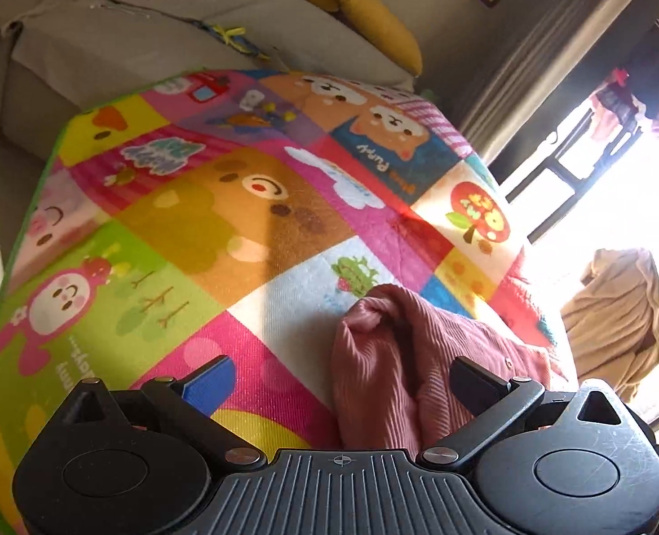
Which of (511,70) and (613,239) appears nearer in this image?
(511,70)

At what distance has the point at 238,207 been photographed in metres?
0.30

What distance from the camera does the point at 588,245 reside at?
83.54 inches

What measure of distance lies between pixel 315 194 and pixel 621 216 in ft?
9.13

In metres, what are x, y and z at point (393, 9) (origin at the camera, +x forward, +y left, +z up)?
(1.045, -0.246, 1.047)

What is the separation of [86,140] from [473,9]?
1455 mm

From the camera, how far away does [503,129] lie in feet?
3.10

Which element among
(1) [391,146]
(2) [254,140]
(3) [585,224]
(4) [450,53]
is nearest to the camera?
(2) [254,140]

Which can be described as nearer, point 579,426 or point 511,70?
point 579,426

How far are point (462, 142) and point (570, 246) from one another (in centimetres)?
232.7

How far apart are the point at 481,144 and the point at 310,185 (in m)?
0.88

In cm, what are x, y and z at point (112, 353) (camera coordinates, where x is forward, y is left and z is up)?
(17.5, 13.8, -5.3)

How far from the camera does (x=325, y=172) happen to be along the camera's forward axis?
0.43m

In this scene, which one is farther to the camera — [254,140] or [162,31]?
[162,31]

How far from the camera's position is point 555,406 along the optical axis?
0.07 metres

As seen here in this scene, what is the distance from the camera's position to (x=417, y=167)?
564 millimetres

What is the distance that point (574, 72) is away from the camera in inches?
32.36

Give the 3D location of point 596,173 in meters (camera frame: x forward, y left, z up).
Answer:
(2.136, -2.288, 0.844)

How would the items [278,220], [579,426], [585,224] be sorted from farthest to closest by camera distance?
[585,224]
[278,220]
[579,426]

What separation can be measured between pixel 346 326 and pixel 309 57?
109.7 centimetres

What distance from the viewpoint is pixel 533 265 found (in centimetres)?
54.7

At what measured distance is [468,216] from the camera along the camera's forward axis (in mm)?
537

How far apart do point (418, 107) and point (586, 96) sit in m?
0.92
